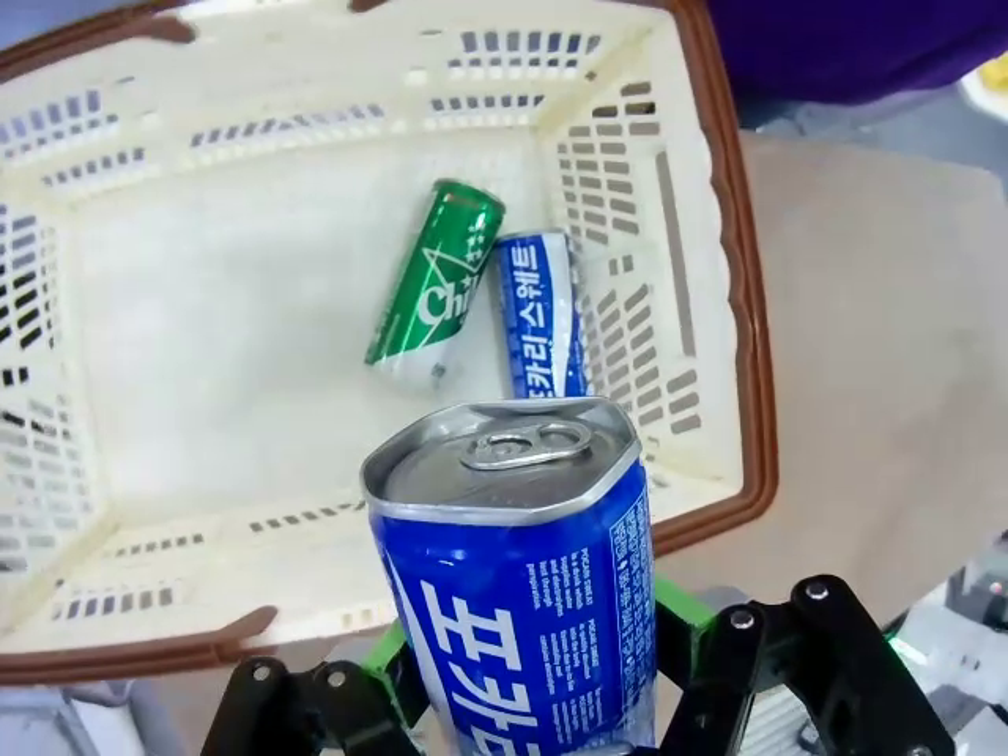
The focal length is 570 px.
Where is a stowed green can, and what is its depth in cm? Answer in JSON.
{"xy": [426, 314], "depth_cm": 35.3}
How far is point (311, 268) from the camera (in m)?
0.360
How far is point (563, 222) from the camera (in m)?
0.381
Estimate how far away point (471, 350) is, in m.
0.397
